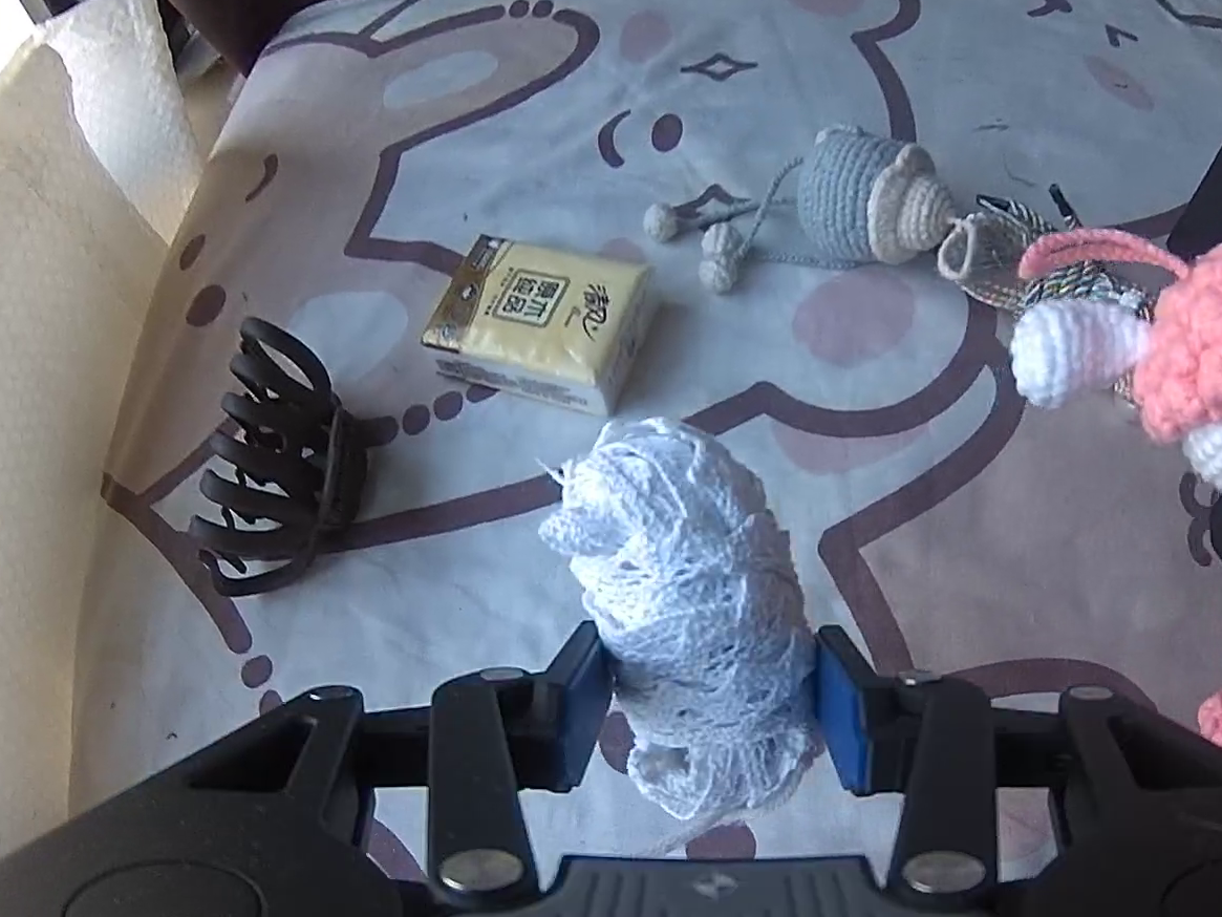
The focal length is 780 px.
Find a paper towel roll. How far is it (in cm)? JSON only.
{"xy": [127, 84], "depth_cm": 28.8}
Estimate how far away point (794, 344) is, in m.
0.287
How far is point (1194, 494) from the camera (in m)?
0.255
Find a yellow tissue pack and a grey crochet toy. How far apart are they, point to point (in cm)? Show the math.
Yellow tissue pack: pixel (541, 320), depth ≈ 26.6 cm
Grey crochet toy: pixel (861, 199), depth ≈ 26.4 cm
Offset in the image plane ≈ 12.1 cm
Depth offset = 26.6 − 26.4 = 0.2 cm
Total distance = √(offset in the image plane² + depth offset²) = √(12.1² + 0.2²) = 12.1 cm
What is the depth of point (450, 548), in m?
0.262
